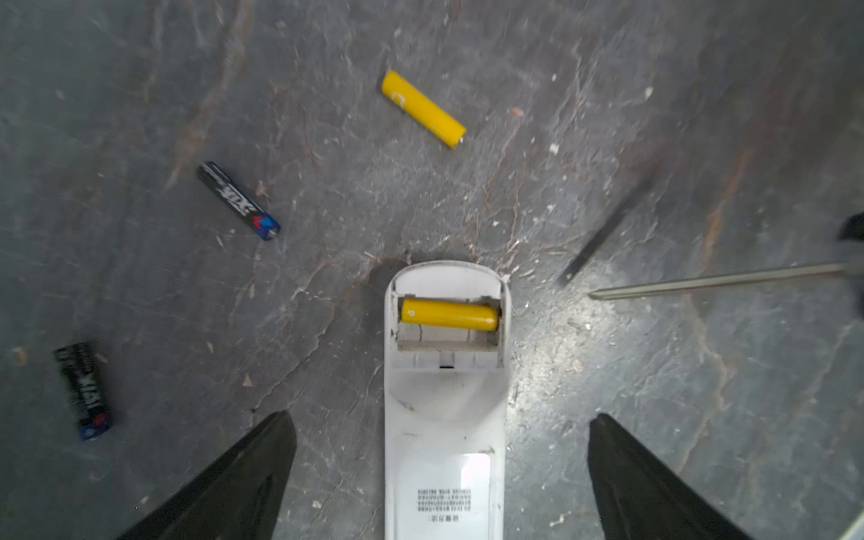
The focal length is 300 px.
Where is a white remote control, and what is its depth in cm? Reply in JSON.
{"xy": [444, 421], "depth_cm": 13.7}
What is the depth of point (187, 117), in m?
0.147
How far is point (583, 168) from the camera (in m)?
0.149
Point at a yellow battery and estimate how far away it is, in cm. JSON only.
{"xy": [423, 109], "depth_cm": 14.0}
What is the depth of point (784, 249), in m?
0.152
